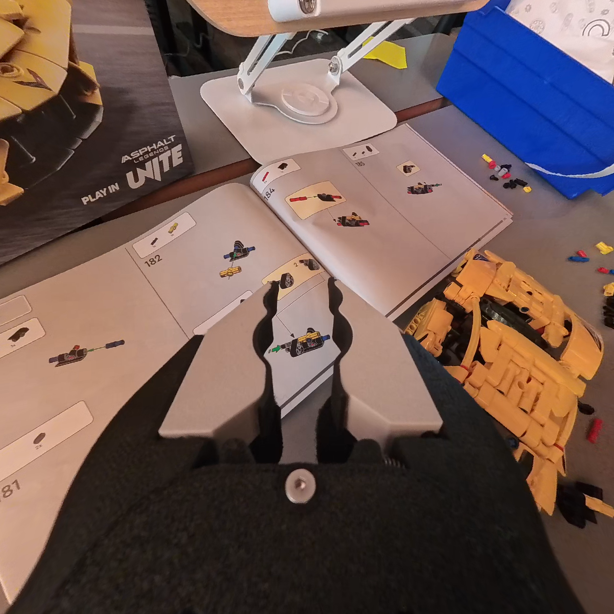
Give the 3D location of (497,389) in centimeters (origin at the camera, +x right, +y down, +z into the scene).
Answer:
(11.4, 5.0, 15.5)

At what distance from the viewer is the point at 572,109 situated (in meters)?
0.30

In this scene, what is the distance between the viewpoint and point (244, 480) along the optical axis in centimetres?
5.0

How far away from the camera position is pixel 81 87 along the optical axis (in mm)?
161

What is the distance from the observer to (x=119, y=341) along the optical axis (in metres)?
0.19

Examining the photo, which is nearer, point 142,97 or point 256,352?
point 256,352

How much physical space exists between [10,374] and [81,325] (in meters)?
0.05

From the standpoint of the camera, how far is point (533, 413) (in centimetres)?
15.1

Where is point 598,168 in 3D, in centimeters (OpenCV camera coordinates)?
(35.5, -16.9, 31.4)

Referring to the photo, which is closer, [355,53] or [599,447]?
[599,447]

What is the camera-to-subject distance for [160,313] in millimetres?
199

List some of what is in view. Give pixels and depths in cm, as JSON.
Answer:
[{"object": "white stand", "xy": [299, 109], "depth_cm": 31.6}, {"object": "blue bin", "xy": [531, 99], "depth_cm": 32.9}, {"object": "open instruction booklet", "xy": [206, 265], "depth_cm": 21.3}, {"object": "part-built yellow lego car", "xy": [498, 358], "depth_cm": 16.1}]

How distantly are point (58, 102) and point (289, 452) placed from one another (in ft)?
0.88

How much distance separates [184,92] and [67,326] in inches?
11.75

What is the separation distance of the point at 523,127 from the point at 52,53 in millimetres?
493

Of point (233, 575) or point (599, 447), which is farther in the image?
point (599, 447)

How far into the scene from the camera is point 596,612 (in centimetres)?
17.4

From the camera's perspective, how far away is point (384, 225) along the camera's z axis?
0.27 metres
